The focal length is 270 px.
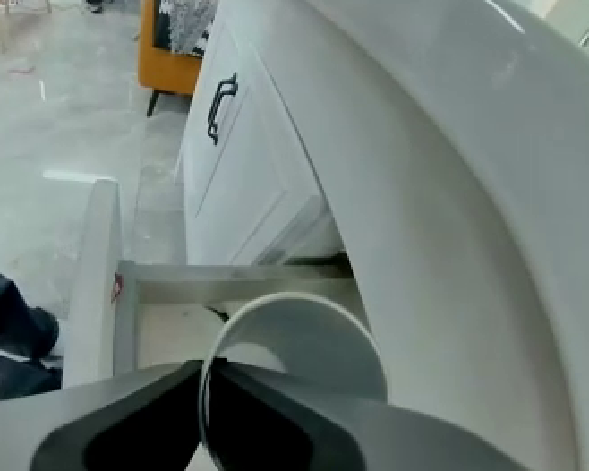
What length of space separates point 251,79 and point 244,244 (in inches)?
8.81

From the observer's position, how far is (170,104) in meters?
1.141

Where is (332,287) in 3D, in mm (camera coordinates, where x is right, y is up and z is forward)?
(39, -53, 281)

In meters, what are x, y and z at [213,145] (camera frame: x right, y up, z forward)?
(-0.149, 0.175, 0.484)

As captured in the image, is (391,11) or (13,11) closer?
(391,11)

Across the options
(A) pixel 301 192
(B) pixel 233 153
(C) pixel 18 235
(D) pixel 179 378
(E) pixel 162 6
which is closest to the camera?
(D) pixel 179 378

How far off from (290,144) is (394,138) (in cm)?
11.6

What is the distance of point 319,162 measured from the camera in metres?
0.209

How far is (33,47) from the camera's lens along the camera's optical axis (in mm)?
900

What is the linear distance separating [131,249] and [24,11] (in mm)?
2469

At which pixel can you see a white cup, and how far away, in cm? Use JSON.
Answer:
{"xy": [308, 341], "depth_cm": 13.3}

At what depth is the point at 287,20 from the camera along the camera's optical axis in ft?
0.805

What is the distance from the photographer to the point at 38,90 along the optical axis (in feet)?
2.612

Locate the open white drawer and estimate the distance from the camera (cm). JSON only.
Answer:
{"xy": [106, 298], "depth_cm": 10.7}

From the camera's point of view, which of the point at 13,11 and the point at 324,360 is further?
the point at 13,11

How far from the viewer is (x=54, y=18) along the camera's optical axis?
1122 millimetres

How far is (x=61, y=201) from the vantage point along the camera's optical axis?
2.166 feet

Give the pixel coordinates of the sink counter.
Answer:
(478, 156)

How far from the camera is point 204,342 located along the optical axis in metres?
0.228

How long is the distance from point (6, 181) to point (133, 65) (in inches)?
40.80
